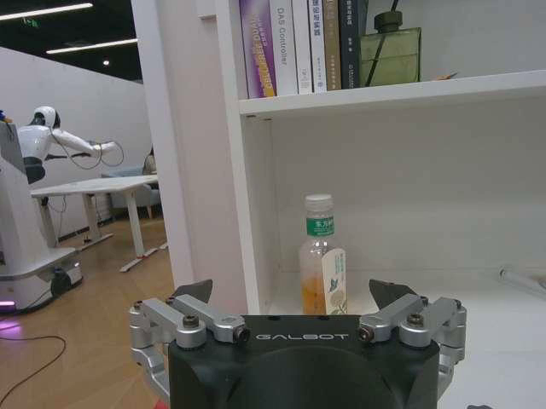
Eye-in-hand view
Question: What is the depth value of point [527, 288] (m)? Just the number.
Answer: 0.575

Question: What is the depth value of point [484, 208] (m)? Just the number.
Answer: 0.644

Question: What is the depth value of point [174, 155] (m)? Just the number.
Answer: 0.728

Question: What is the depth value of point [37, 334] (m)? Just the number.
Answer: 2.019

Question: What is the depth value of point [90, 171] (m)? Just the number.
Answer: 4.416

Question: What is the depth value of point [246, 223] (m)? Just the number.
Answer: 0.477

